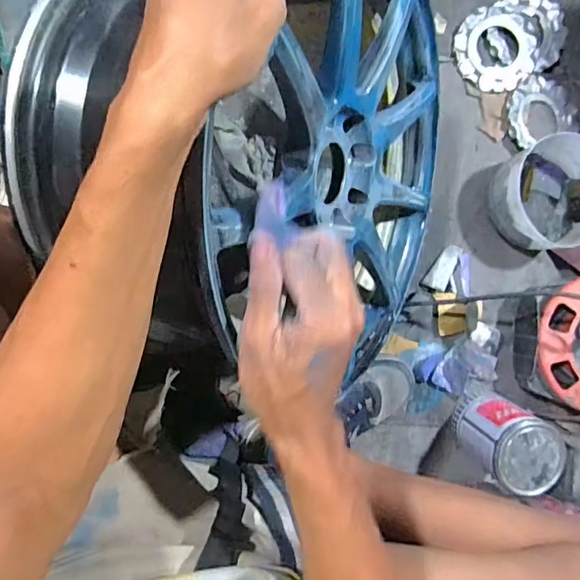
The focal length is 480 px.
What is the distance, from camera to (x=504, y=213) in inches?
27.75

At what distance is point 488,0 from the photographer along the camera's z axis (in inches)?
30.20

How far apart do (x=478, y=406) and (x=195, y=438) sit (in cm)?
41.8

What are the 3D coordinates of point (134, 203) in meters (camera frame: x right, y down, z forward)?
(-0.073, -0.041, 0.227)

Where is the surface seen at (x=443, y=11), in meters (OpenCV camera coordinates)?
(0.248, -0.450, 0.758)

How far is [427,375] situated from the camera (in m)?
0.739

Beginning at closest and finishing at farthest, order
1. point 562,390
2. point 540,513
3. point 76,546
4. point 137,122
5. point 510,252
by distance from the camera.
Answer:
1. point 137,122
2. point 76,546
3. point 540,513
4. point 562,390
5. point 510,252

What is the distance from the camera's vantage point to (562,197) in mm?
744

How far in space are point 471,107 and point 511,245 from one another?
0.231 metres

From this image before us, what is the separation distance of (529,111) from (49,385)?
81.5 cm

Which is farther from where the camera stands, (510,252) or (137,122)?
(510,252)

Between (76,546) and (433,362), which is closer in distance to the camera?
(76,546)

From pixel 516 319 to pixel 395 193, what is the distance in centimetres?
35.6

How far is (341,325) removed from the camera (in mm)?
283

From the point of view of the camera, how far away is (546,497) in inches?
27.56

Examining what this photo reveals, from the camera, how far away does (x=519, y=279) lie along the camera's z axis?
2.555 ft

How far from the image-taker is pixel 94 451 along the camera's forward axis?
277 millimetres

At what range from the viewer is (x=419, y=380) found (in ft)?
2.418

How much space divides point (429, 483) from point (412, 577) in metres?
0.109

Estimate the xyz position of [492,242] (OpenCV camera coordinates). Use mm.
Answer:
(327, -78, 770)

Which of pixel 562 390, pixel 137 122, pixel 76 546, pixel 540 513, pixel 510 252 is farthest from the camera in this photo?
pixel 510 252

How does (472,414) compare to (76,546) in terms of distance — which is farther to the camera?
(472,414)

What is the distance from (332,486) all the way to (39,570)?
0.546 feet
